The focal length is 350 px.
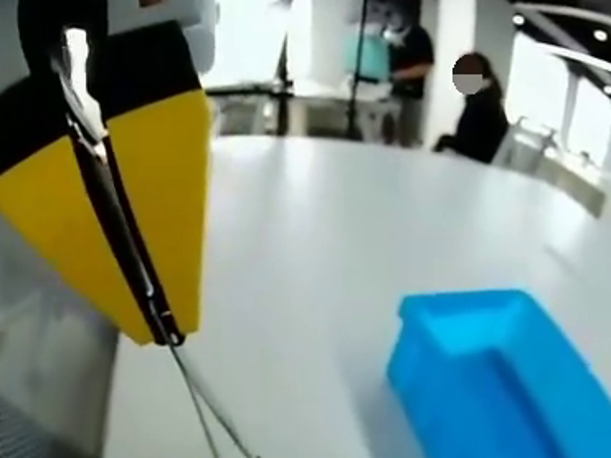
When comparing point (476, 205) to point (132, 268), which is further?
point (476, 205)

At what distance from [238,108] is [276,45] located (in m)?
1.46

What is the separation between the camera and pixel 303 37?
12.362 ft

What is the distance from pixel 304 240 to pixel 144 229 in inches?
11.29

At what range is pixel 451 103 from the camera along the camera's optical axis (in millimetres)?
3405

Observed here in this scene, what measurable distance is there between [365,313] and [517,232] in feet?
1.24

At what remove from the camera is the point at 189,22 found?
2.67 inches

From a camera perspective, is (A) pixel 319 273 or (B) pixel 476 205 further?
(B) pixel 476 205

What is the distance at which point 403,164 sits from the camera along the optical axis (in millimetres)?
691

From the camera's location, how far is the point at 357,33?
176.6 cm

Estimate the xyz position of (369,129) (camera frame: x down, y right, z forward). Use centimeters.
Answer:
(-71.3, 45.9, 239.9)

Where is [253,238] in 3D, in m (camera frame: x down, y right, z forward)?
(0.009, -0.050, 0.335)

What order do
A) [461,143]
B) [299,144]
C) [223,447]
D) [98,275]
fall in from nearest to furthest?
[98,275] → [223,447] → [299,144] → [461,143]

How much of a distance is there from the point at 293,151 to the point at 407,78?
1982mm

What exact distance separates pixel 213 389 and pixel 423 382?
117 mm

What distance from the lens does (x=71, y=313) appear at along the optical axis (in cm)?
19.6

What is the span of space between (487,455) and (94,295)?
0.15 meters

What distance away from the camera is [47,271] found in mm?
190

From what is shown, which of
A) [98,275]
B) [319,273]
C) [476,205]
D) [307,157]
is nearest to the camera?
[98,275]

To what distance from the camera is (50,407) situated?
0.14 metres

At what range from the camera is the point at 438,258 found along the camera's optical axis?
35.3 centimetres

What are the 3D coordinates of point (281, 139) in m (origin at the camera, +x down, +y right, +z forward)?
(-0.195, -0.046, 0.743)

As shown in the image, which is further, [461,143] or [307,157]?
[461,143]
